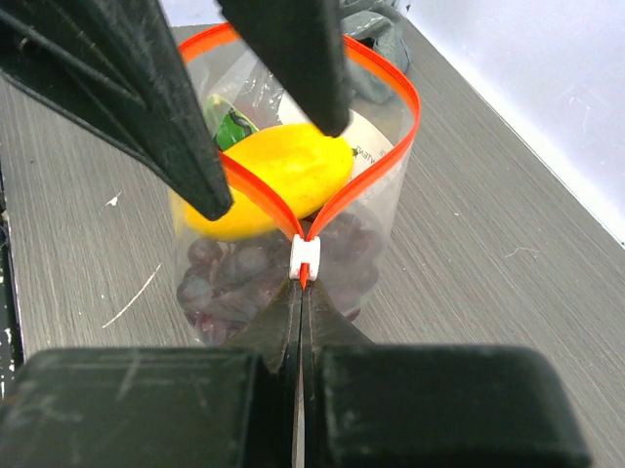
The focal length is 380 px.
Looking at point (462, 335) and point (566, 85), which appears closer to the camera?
point (462, 335)

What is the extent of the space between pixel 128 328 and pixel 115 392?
35.8 cm

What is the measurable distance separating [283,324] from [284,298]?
21mm

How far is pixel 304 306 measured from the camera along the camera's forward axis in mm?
110

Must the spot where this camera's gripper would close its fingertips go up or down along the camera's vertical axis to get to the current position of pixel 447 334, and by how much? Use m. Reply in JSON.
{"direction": "down", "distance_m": 0.085}

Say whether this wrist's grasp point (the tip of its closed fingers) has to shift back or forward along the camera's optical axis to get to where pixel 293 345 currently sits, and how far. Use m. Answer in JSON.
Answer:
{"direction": "back", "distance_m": 0.067}

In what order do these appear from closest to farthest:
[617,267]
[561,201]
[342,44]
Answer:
[342,44] → [617,267] → [561,201]

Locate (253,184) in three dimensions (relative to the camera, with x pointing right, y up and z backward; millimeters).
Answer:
(-21, 21, -152)

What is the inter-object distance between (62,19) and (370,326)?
35.7 centimetres

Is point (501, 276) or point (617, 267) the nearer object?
point (501, 276)

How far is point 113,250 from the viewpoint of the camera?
388mm

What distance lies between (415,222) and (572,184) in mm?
292

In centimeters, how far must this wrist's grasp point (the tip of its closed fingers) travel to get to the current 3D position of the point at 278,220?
2.7

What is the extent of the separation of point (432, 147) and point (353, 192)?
44.4 centimetres

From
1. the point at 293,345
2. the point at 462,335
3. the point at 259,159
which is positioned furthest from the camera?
the point at 462,335

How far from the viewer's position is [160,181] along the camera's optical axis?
1.455ft

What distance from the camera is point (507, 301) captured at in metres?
0.442

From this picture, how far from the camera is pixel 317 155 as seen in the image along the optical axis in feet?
0.772

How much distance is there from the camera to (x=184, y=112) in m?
0.098

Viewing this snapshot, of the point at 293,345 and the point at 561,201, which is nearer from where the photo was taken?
the point at 293,345

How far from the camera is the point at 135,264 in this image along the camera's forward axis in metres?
0.384

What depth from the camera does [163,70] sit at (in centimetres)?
9.1

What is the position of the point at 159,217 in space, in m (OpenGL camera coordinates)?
(-0.161, 0.023, -0.418)

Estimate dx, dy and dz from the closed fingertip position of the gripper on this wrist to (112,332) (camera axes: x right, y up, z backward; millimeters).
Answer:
(-174, -68, -196)

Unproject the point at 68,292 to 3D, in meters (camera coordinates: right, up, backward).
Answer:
(-0.224, -0.051, -0.357)

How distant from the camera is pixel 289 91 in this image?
15.0cm

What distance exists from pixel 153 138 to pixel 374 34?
56.8 centimetres
